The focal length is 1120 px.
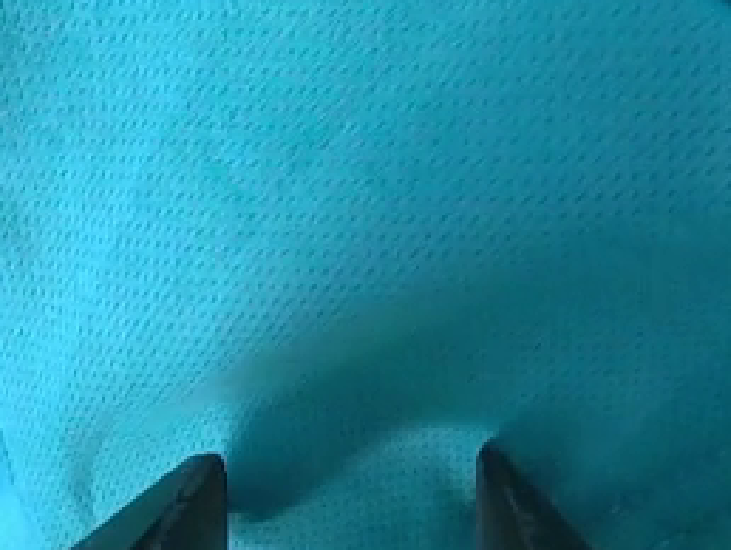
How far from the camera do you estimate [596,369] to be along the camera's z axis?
5.08 inches

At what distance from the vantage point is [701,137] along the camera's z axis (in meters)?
0.11

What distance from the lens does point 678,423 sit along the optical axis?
13.0cm

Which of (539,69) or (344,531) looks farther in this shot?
(344,531)

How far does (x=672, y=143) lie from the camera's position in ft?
0.37

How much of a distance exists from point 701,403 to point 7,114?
0.09 metres

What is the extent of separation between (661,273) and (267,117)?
0.156ft

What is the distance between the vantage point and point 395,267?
0.425 ft

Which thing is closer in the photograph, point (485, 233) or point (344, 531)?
point (485, 233)

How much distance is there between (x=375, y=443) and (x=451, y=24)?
2.14 inches

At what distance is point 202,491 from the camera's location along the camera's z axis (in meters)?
0.13

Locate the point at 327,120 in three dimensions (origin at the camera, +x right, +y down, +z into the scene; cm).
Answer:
(-0.4, -1.7, 12.7)

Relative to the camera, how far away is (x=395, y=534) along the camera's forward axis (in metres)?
0.15

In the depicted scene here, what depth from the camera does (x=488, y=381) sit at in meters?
0.13

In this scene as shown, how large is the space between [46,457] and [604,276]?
0.08 metres

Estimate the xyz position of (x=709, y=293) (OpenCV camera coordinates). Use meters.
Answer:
(0.038, 0.002, 0.121)

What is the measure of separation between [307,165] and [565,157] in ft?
0.10

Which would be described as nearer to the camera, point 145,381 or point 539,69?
point 539,69

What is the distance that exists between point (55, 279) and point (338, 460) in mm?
43

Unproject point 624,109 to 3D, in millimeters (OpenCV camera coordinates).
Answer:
(26, -17, 114)

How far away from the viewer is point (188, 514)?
0.12 meters
